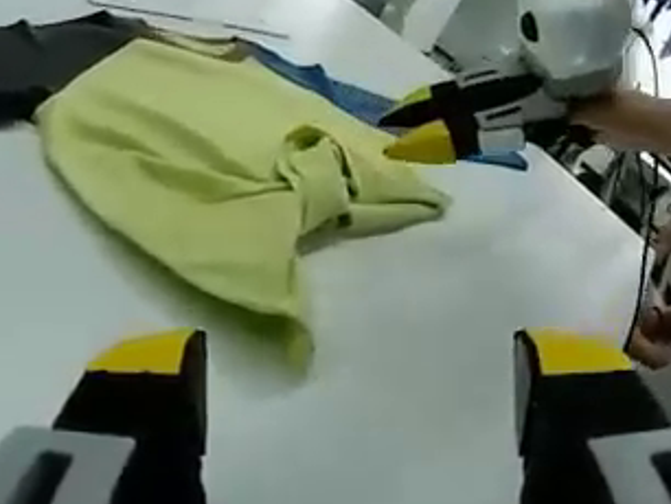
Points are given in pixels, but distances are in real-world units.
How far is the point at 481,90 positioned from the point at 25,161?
31.1 centimetres

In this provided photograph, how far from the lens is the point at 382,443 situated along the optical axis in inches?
8.49

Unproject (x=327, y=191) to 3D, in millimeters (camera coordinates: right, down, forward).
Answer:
(-5, -41, 312)

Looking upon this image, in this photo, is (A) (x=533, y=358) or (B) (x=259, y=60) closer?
(A) (x=533, y=358)

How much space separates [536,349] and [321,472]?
126mm

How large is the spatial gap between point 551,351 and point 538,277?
34.2cm

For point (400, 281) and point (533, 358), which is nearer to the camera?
point (533, 358)

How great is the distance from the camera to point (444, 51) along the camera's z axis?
4.83 metres

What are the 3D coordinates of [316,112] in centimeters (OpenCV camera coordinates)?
(-1.9, -13.4, 43.3)

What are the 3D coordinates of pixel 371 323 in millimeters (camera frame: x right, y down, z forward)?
(21, 43, 274)

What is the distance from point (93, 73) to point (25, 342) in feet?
0.75

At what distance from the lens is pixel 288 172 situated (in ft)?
1.03

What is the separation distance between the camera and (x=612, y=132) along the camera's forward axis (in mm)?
296

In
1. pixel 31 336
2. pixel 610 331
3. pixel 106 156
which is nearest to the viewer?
pixel 31 336

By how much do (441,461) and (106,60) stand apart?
0.37m

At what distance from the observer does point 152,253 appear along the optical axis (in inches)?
8.71

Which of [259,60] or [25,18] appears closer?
[25,18]

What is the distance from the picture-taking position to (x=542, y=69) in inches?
11.00

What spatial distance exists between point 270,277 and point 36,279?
11.7 centimetres

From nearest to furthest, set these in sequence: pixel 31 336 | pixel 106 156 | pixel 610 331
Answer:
pixel 31 336 → pixel 106 156 → pixel 610 331

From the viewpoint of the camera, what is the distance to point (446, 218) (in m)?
0.42

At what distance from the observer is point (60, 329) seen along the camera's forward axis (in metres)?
0.17

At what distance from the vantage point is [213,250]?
23.6 cm
